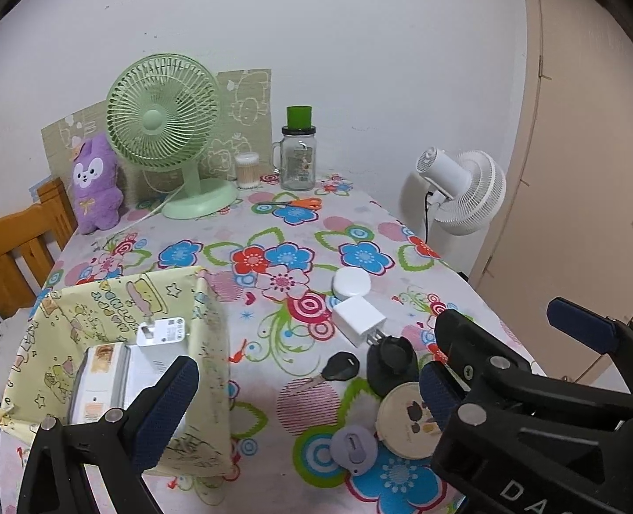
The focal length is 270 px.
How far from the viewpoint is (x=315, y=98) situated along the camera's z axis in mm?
607

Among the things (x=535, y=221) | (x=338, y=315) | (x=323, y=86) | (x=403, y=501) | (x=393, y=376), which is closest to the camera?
(x=403, y=501)

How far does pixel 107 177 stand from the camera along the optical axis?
433 mm

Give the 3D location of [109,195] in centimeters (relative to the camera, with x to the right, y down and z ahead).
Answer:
(-44.0, -14.5, 44.4)

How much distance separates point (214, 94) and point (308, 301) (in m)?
0.348

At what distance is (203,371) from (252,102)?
0.611 metres

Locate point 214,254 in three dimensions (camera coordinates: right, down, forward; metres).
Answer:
(-0.154, -0.005, 0.389)

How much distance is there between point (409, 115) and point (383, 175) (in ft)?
0.720

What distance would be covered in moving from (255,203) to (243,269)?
0.682ft

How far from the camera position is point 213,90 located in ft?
1.127

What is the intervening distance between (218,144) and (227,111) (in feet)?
0.277

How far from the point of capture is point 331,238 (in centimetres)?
43.1

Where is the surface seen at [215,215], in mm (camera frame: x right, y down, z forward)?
(-194, -83, 491)

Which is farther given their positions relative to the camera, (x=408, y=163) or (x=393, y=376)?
(x=408, y=163)

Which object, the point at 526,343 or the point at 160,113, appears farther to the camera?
the point at 526,343

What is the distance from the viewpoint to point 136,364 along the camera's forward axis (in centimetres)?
22.0

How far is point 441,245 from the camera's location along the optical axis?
1.138 m

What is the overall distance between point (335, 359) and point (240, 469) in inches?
5.42

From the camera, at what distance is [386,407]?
200 millimetres

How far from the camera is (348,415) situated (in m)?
0.207

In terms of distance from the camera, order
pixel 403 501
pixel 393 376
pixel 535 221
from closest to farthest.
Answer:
pixel 403 501 < pixel 393 376 < pixel 535 221

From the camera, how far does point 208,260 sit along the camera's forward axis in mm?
378

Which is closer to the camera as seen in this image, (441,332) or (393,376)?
(441,332)
